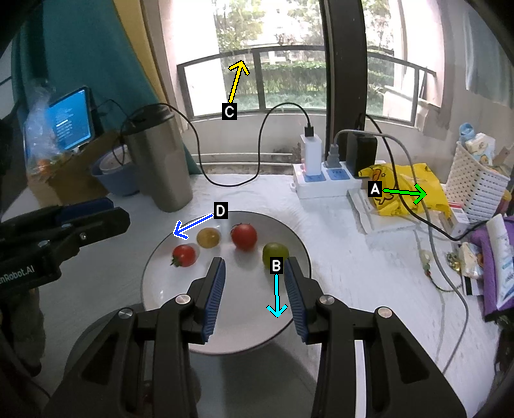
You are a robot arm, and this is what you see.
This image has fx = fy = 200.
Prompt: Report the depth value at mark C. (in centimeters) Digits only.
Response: 139.1

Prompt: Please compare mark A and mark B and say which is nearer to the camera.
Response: mark B

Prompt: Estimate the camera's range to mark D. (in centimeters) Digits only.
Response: 23.5

